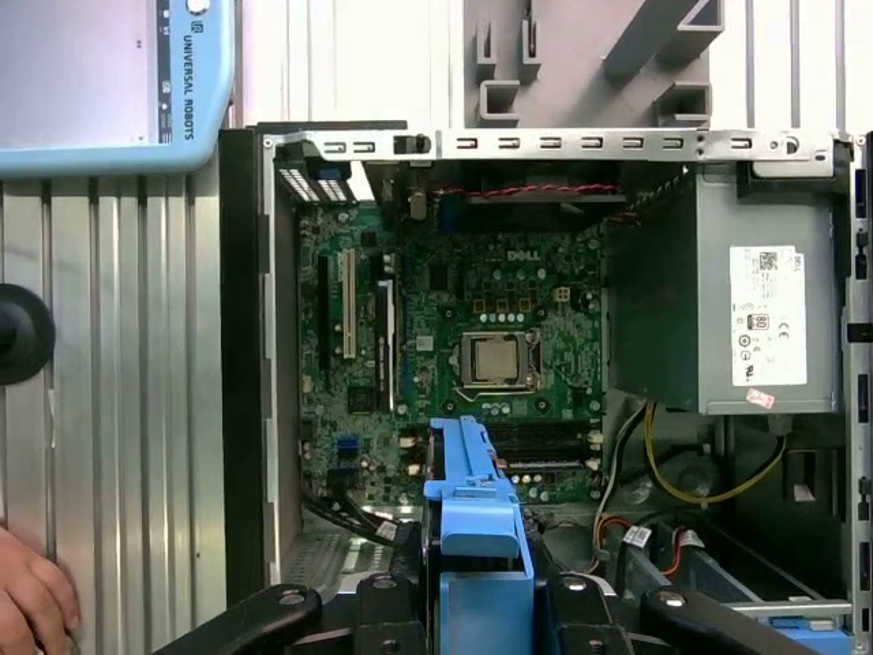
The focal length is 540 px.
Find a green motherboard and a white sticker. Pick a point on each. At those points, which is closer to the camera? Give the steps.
Green motherboard: pixel (426, 321), depth ≈ 43.6 cm
White sticker: pixel (768, 276), depth ≈ 30.0 cm
Compare the depths: 30.0 < 43.6
Closer: white sticker
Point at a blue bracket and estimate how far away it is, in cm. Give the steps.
Pixel: (486, 603)
Opposite edges: (441, 540), (524, 532)
Span in the image = √((524 − 441)² + (540 − 532)²) = 83 px
Real span ≈ 2.0 cm
Distance from the camera = focal length × real span ÷ span in the image = 540 × 2.0 ÷ 83 = 13.0 cm
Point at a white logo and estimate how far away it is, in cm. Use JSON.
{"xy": [513, 255], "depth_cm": 43.7}
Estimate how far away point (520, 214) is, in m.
0.33
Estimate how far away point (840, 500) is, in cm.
29.7
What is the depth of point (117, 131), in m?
0.41
